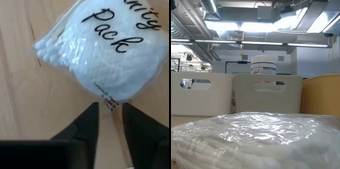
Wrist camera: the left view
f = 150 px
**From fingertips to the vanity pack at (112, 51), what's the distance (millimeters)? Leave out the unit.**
42

